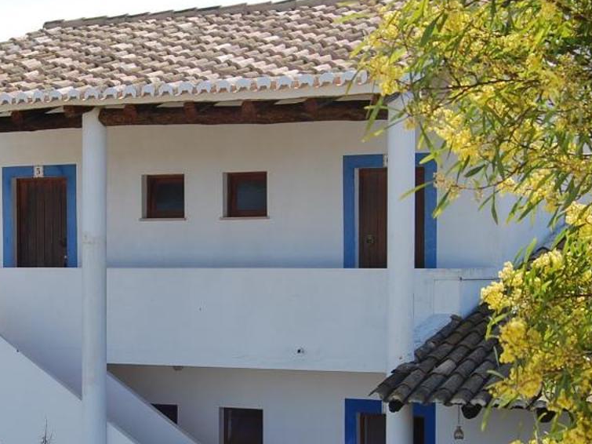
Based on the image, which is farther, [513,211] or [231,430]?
[231,430]

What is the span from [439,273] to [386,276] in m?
0.50

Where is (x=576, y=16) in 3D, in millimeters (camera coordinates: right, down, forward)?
(731, -538, 4129)

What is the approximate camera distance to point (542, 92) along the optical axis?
412 cm

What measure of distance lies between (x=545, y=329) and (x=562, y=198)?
38 centimetres

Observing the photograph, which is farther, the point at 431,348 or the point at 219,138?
the point at 219,138

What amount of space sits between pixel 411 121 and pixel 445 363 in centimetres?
890

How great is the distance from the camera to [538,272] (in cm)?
438

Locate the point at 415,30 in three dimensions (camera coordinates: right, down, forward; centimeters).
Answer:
(35, -56, 459)

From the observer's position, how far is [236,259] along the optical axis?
16.8m

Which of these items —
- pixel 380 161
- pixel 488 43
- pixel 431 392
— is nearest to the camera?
pixel 488 43

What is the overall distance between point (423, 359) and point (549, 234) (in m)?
3.39

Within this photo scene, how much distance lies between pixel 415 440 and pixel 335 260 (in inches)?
81.9

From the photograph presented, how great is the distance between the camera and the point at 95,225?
1501 cm

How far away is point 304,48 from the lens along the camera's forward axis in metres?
15.5

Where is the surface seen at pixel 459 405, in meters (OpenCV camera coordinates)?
(1.41, 1.59, 13.29)

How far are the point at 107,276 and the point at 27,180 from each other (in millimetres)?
3052

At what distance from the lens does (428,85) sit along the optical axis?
436 centimetres

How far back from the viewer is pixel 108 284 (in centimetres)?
1622

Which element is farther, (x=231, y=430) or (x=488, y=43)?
(x=231, y=430)

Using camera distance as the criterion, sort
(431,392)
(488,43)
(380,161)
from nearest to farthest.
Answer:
1. (488,43)
2. (431,392)
3. (380,161)

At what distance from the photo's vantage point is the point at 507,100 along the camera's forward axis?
423cm

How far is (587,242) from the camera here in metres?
4.27
